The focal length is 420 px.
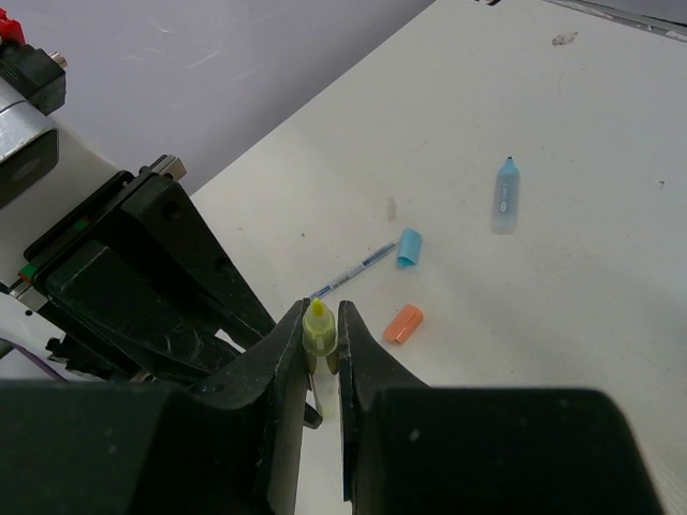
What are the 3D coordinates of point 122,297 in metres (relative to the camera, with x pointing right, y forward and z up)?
(-0.081, 0.153, -0.012)

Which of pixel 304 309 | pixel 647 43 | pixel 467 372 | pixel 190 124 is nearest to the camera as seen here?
pixel 304 309

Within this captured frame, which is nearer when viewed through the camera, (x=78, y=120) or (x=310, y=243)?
(x=310, y=243)

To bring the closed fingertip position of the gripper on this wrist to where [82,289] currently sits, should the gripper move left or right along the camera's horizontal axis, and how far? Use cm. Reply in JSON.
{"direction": "left", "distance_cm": 8.4}

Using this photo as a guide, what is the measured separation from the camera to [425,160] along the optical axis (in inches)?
21.82

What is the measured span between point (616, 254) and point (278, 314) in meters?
0.374

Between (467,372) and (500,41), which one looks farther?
(500,41)

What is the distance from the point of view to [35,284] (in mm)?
146

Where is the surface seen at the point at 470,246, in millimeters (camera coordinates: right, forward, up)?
(140, 465, 19)

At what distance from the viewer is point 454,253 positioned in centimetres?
46.9

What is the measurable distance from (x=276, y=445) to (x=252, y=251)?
21.64 inches

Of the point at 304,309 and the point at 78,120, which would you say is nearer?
the point at 304,309

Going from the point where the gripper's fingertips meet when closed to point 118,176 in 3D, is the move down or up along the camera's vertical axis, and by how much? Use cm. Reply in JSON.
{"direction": "up", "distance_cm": 5.2}

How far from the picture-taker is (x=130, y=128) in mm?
668

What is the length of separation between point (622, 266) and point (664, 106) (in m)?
0.204

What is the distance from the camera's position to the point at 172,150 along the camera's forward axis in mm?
724

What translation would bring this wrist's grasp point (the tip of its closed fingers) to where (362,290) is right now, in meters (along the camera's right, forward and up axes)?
(0.028, 0.346, -0.015)

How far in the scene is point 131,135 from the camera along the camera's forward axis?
0.676m

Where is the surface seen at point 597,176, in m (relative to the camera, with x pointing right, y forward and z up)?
(0.270, 0.444, 0.093)

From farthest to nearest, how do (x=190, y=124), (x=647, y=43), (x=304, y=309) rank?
(x=190, y=124), (x=647, y=43), (x=304, y=309)

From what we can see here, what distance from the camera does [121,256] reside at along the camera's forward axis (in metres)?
0.165

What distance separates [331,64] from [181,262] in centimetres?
68.7

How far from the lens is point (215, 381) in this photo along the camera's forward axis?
7.8cm

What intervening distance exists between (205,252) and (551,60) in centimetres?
56.5

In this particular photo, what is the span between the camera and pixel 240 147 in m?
0.778

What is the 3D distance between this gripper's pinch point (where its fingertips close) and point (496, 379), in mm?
294

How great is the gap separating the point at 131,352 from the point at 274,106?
0.669m
